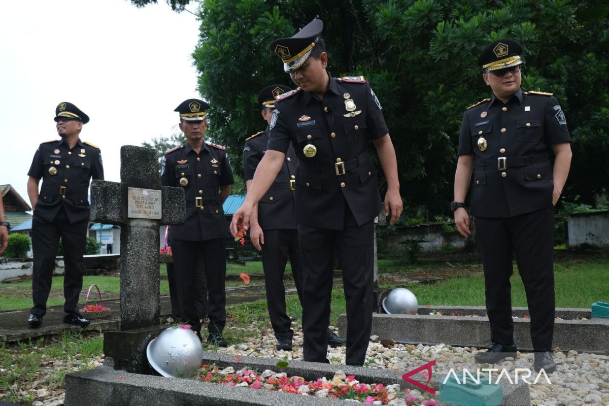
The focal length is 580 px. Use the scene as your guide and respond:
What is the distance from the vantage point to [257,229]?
455 centimetres

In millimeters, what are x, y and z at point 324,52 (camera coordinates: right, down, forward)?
(118, -909, 3498)

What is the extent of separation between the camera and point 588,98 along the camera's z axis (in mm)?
13695

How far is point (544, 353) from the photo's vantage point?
3.74m

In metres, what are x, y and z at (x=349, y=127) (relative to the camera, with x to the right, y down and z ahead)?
(0.27, -0.46, 3.52)

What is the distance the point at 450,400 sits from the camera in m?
2.48

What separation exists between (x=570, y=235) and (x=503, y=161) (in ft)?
59.5

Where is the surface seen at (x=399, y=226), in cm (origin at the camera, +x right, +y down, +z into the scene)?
(445, 109, 2725)

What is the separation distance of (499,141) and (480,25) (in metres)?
6.25

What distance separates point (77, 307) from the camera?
19.6ft

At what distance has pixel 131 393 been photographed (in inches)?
118

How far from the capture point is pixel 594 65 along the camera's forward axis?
523 inches

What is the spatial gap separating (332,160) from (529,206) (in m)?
1.39

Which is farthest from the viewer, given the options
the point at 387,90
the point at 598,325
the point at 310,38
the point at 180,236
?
the point at 387,90

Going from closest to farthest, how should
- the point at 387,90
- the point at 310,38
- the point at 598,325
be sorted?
the point at 310,38 < the point at 598,325 < the point at 387,90

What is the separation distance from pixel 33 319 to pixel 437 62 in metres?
7.72

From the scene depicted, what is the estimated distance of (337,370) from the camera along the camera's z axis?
3135 mm

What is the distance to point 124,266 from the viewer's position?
3.71 m

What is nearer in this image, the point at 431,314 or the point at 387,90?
the point at 431,314

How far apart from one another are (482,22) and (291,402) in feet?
28.1

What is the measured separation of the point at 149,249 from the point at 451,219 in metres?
23.0

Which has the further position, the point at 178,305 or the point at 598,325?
the point at 178,305
